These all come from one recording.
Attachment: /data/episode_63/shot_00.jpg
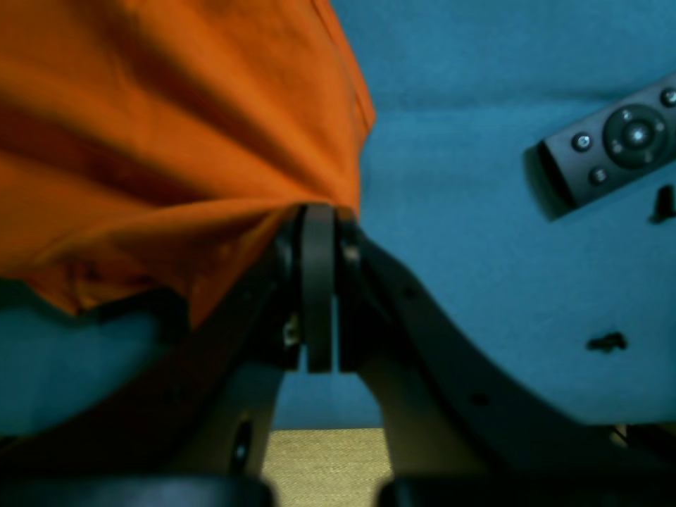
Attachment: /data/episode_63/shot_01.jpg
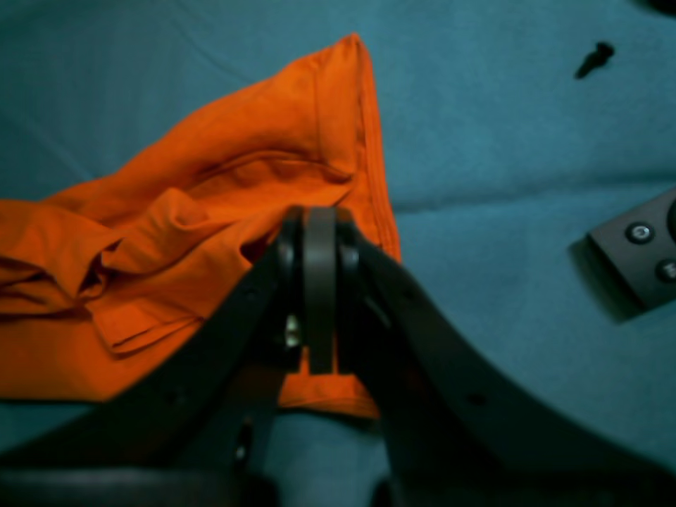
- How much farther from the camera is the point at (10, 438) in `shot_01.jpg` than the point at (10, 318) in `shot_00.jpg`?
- 68 mm
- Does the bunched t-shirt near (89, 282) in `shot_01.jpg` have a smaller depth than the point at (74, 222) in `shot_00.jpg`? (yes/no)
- No
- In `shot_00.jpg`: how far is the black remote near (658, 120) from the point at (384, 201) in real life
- About 136 mm
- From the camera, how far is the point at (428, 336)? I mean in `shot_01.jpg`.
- About 70 mm
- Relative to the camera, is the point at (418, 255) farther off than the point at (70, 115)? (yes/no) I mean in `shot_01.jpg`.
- No
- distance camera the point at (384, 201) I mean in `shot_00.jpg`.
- About 200 mm
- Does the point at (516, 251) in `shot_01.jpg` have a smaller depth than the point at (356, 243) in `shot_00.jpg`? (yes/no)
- No
